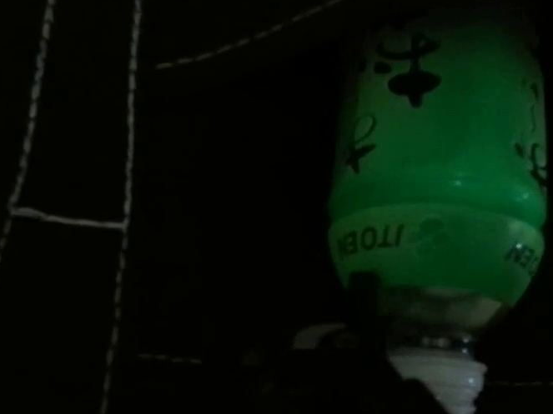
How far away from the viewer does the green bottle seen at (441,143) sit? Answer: 5.7in
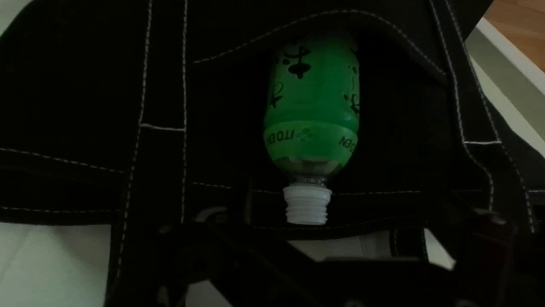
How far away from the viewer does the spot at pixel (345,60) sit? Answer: 7.6in
